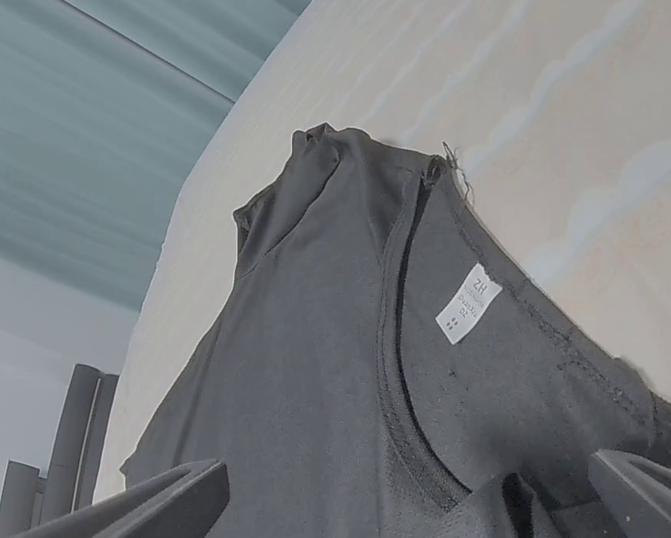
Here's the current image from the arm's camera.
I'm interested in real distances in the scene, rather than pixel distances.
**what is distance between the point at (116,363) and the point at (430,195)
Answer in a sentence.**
distance from the point at (116,363) to the point at (430,195) is roughly 2.622 meters

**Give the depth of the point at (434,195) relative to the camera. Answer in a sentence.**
The camera is separated from the point at (434,195) by 0.205 meters.

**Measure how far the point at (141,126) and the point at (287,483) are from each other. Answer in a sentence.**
The vector from the point at (141,126) to the point at (287,483) has a length of 1.837 meters.

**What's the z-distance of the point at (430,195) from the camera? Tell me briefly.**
The point at (430,195) is at a depth of 0.208 meters.

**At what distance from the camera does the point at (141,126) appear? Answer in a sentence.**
From the lens, the point at (141,126) is about 1.663 meters away.

